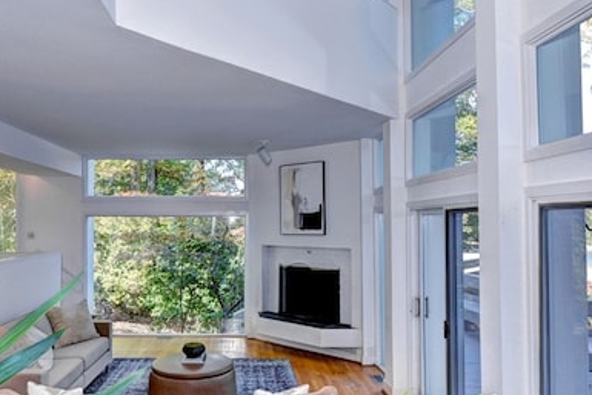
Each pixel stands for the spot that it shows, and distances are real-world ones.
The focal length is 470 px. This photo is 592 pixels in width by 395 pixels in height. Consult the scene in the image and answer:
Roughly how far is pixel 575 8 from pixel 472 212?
149 cm

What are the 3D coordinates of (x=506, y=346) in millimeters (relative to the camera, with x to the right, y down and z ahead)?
(1191, 861, 2759)

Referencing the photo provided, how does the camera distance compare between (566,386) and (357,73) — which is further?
(357,73)

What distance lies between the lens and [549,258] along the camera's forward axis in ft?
8.89

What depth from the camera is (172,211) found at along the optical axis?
696 centimetres

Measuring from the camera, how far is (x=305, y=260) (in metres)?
6.59

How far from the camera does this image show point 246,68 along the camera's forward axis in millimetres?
3293

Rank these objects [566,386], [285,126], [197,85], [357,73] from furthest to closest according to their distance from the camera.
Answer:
[285,126] > [357,73] > [197,85] > [566,386]

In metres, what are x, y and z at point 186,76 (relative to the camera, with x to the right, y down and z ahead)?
(-0.78, -0.85, 3.36)

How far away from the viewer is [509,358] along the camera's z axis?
2749mm

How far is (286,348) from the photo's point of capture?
21.0 feet

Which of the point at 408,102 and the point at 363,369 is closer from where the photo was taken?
the point at 408,102

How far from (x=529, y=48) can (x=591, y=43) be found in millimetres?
403

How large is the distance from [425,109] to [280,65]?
55.8 inches

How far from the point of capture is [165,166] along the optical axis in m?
7.09

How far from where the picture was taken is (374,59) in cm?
453

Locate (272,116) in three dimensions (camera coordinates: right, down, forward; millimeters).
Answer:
(-244, -777, 4683)

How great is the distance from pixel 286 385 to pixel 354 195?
2.49m

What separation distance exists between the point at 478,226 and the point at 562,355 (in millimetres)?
913

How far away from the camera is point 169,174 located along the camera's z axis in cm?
709

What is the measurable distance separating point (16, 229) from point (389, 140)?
216 inches

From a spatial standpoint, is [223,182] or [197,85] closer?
[197,85]

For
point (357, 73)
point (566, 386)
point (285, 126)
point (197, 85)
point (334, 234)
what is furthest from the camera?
point (334, 234)
